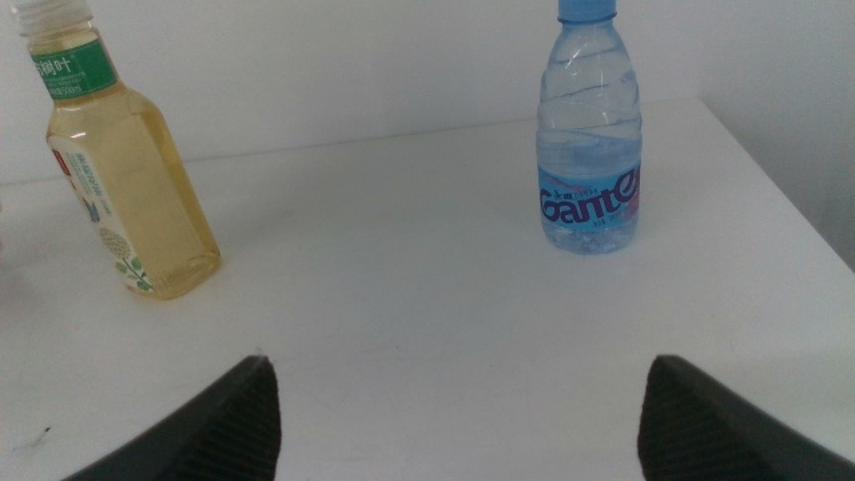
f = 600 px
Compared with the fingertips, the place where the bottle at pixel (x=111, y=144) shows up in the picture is higher.
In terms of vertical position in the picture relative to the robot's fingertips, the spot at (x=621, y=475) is further down.
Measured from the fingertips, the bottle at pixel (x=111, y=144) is 33cm away.
